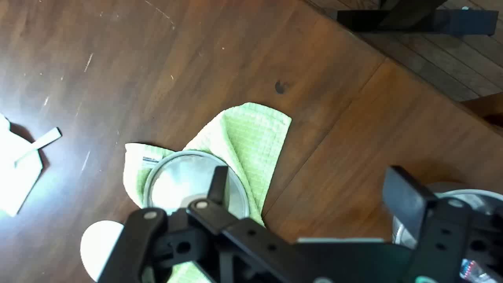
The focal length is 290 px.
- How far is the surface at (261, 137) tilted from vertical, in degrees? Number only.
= 86
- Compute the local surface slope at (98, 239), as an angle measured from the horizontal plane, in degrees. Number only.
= 5
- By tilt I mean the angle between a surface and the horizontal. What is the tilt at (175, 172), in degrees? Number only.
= 4
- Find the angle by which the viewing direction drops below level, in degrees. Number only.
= 73
